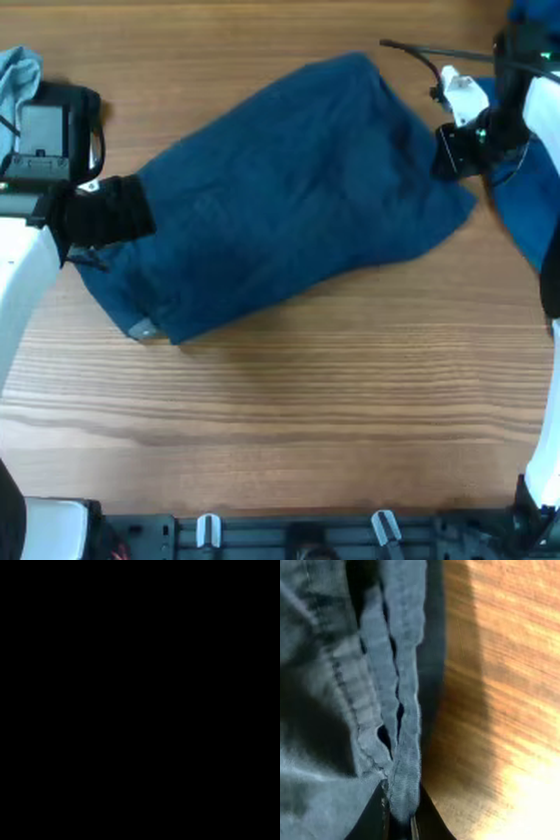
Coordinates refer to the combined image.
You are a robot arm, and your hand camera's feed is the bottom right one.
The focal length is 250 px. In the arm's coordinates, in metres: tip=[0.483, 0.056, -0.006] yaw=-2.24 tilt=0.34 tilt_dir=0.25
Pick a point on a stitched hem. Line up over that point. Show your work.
Stitched hem: pixel (405, 739)
Going straight down, the gripper lands at: (406, 786)
Gap right in the image ≈ 0.000 m
Gap up in the image ≈ 0.021 m
Image right, in the arm's axes = (cos(yaw), sin(yaw)) = (cos(-2.24), sin(-2.24)) = (-0.620, -0.784)
Image up, in the arm's axes = (-sin(yaw), cos(yaw)) = (0.784, -0.620)
Move = gap right × image right + gap up × image up = 0.000 × (-0.620, -0.784) + 0.021 × (0.784, -0.620) = (0.016, -0.013) m
New position = tip + move = (0.483, 0.056) + (0.016, -0.013) = (0.499, 0.043) m
Length of the move = √(0.016² + (-0.013)²) = 0.021 m
Lined up before moving (within 0.02 m)? 0.021 ≥ 0.02, so no
